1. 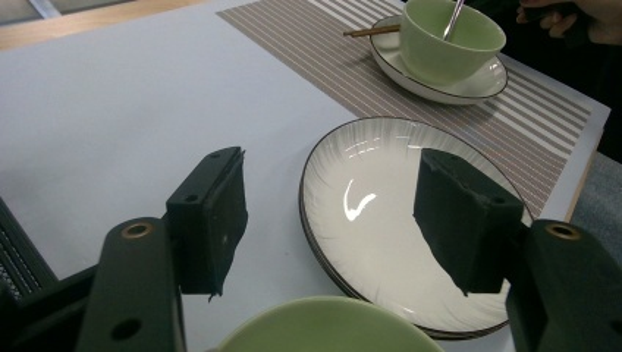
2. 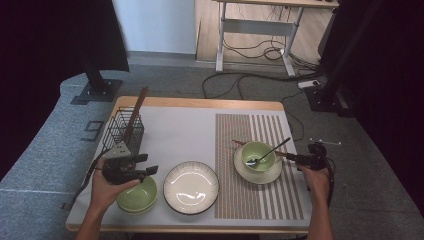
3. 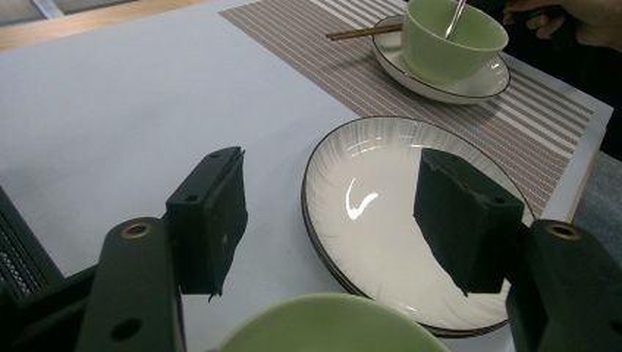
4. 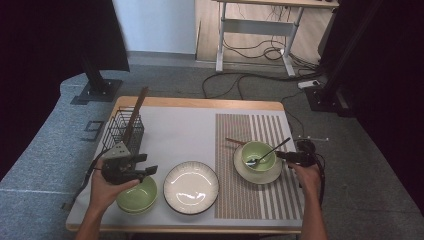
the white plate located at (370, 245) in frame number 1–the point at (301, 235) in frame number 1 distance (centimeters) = 5.3
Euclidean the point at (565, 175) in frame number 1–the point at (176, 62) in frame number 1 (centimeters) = 44.6
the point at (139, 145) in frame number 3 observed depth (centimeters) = 27.3
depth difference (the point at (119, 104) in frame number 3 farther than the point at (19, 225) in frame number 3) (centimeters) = 11.1
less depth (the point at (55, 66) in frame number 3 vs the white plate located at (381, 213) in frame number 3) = white plate located at (381, 213) in frame number 3
